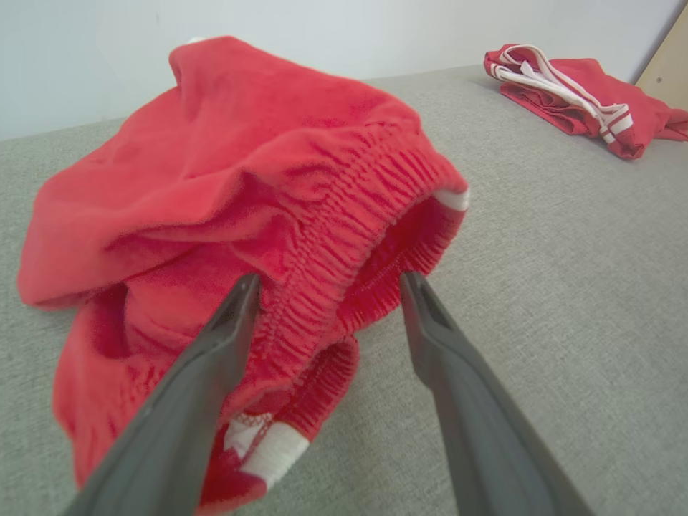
what is distance of the gathered elastic waistband at pixel column 325, row 264 to the camera
Use centimeters. Roughly is fine. Digits only.
9
what is distance of pixel column 44, row 74 to the camera
Use centimeters. Roughly is fine. Digits only.
36
what is distance of pixel column 545, row 307 to the camera
Use centimeters. Roughly is fine. Digits only.
19
what is distance of pixel column 642, row 342 to the camera
Use centimeters. Roughly is fine. Digits only.
19
what is distance of pixel column 494, row 179 to the camera
Use centimeters. Roughly is fine. Digits only.
26
what is distance of pixel column 476, row 433 to the camera
Use centimeters. Roughly is fine. Digits only.
6
Please tell me the depth of pixel column 286, row 246 as seen from the camera. Use centimeters. Roughly is fine. Digits only.
10
How far away does pixel column 308, row 155 sit from the point where this was shot? Use centimeters. Roughly is fine. Digits only.
9
